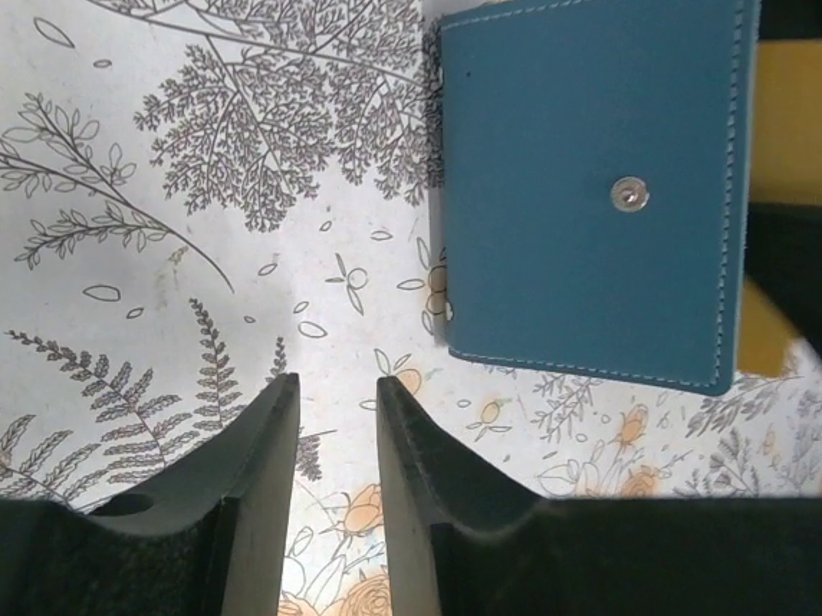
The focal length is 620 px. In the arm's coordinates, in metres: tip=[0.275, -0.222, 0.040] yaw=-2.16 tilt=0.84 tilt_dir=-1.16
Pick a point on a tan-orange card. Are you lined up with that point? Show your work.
Tan-orange card: at (806, 109)
Going straight down, the gripper lands at: (278, 353)
Error right in the picture ≈ 0.093 m
Error up in the picture ≈ 0.066 m
Picture right, in the arm's axes = (cos(yaw), sin(yaw)) = (cos(-2.16), sin(-2.16)) = (-0.556, -0.831)
Picture up, in the arm's axes = (-sin(yaw), cos(yaw)) = (0.831, -0.556)
Move = error right × picture right + error up × picture up = 0.093 × (-0.556, -0.831) + 0.066 × (0.831, -0.556) = (0.003, -0.114) m
Goal = tip + move = (0.275, -0.222) + (0.003, -0.114) = (0.278, -0.336) m
Length of the move = √(0.003² + (-0.114)²) = 0.114 m
Lined up (within 0.02 m)? 0.114 ≥ 0.02, so no
